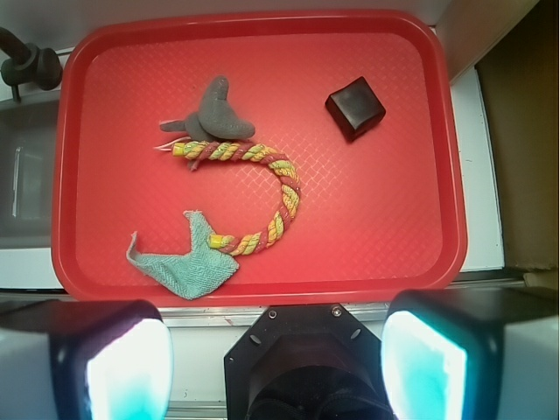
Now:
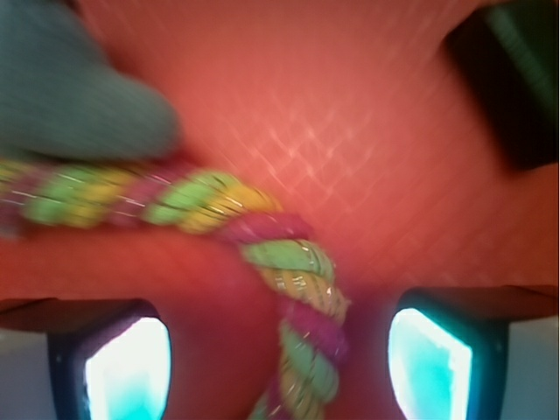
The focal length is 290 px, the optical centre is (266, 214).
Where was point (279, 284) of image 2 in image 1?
[281, 172]
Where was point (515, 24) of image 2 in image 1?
[339, 99]
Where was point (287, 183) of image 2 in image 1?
[280, 148]
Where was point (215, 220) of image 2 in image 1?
[262, 155]
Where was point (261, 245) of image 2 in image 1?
[275, 162]
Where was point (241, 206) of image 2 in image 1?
[269, 151]
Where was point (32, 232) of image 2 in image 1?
[197, 168]
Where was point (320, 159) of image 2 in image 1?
[290, 141]
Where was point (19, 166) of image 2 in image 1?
[208, 142]
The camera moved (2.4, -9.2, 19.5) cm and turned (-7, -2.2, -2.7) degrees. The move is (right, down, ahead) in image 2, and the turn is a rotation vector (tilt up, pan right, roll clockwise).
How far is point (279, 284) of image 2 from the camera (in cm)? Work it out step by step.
In image 1: (281, 172)
Lens distortion: small
With the camera's turn undone = (281, 172) rotated by (7, 2.2, 2.7) degrees = (296, 136)
Shift in y = 136 - 284 = -148 px
Pixels from centre = 136 - 214 = -78 px
Depth = (focal length * move down - pixels from centre * move ahead) / shift = (290 * (-9.2) - (-78) * 19.5) / (-148) = (-2668 - (-1521)) / (-148) = -1147 / (-148) = 7.8 cm
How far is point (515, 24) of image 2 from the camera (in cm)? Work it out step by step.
In image 1: (339, 99)
Lens distortion: too large to triangulate
Estimated depth ~ 6.4 cm
